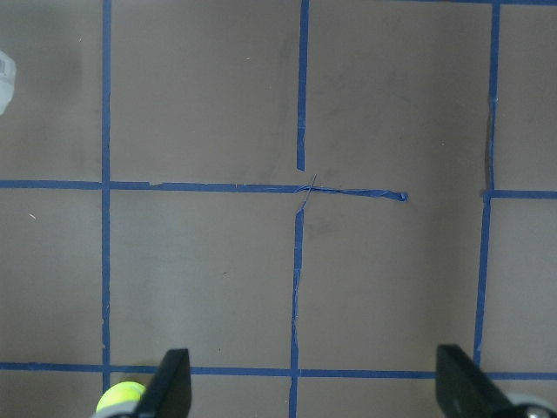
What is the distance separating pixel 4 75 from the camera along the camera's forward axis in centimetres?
49.2

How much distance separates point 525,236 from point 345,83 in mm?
300

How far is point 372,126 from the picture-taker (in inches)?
19.74

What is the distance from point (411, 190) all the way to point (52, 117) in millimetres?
455

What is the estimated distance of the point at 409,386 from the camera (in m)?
0.528

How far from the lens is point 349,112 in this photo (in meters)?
0.500

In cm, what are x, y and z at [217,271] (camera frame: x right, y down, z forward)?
(-8.0, 7.7, 51.5)

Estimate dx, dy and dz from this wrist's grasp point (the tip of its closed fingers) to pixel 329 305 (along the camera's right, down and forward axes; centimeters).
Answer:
(5.2, 6.4, 35.8)

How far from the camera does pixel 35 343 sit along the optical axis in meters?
0.521

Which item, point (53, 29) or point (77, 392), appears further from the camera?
point (77, 392)

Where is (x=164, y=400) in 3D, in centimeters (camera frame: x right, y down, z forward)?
(-3.3, 5.4, 11.5)

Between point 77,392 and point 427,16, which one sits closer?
point 427,16

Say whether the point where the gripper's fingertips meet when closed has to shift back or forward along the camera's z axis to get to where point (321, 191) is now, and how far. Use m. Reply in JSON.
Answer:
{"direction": "forward", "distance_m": 0.347}

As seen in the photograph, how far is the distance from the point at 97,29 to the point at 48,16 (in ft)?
0.201

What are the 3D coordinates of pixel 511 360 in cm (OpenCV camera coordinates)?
(30.3, 19.6, 52.6)

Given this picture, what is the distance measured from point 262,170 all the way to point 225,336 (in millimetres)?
219

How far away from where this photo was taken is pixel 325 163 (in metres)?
0.505

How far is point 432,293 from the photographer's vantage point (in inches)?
20.40

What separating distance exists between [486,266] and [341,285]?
18.7cm

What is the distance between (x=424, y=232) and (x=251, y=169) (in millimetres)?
233

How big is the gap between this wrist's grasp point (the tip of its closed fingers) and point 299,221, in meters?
0.353

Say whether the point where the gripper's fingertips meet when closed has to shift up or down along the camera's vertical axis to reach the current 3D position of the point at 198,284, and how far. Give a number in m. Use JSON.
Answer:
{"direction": "down", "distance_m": 0.037}

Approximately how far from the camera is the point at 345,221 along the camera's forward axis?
1.675 feet

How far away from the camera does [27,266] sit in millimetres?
513
